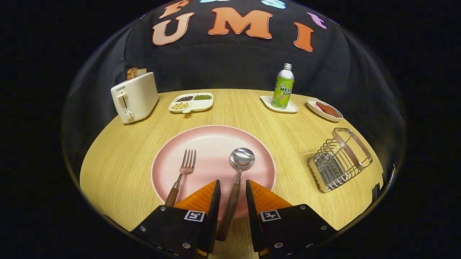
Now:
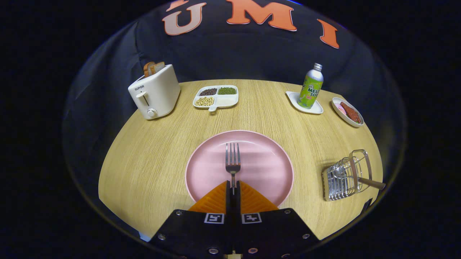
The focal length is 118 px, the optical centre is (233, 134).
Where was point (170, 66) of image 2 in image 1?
[151, 73]
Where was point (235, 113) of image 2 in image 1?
[209, 115]
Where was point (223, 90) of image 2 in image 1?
[199, 96]
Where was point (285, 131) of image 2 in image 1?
[260, 127]
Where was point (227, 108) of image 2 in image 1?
[201, 112]
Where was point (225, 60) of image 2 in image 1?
[202, 71]
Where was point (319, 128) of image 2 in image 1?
[296, 124]
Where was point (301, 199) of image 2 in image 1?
[292, 193]
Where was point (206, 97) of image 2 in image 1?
[182, 103]
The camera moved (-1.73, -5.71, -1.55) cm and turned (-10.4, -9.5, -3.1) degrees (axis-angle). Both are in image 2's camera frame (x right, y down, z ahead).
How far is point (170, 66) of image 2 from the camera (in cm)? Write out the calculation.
Match in image 1: (151, 73)
Lens distortion: too large to triangulate
Depth by eye ≈ 32.5 cm
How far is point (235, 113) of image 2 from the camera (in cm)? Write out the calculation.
Match in image 1: (209, 115)
Lens distortion: small
Corrected for the turn = (209, 115) rotated by (10.4, 9.5, 3.1) degrees = (230, 92)
Disparity in y = 92 − 113 = -21 px
Pixels from centre = 92 − 134 = -42 px
Depth = (focal length × move down − pixels from centre × move ahead) / disparity = (118 × (-5.71) − (-42) × (-1.55)) / (-21) = (-673.78 − 65.1) / (-21) = -738.88 / (-21) = 35.2 cm
